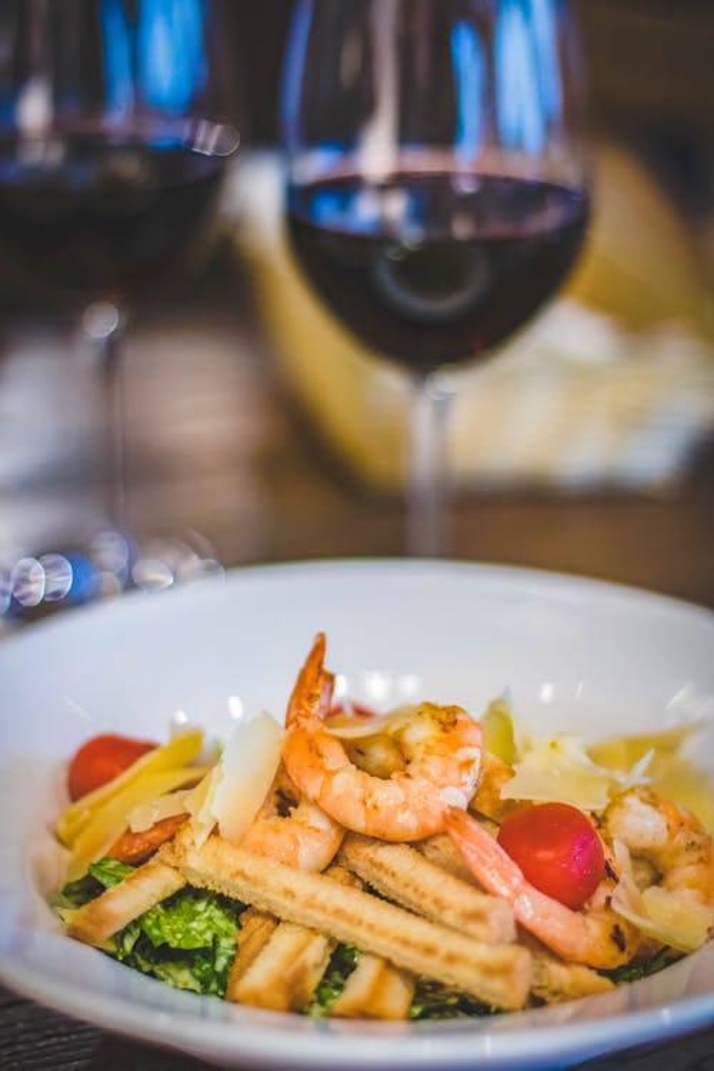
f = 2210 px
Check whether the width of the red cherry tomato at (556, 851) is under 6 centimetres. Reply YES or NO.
YES
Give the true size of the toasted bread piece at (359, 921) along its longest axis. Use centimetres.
8.4
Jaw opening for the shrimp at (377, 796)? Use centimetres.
4.6
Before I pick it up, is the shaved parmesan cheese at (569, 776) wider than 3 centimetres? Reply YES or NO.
NO
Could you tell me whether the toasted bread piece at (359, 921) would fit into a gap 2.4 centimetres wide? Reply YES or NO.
YES
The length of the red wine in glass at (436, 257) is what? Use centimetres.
9.6
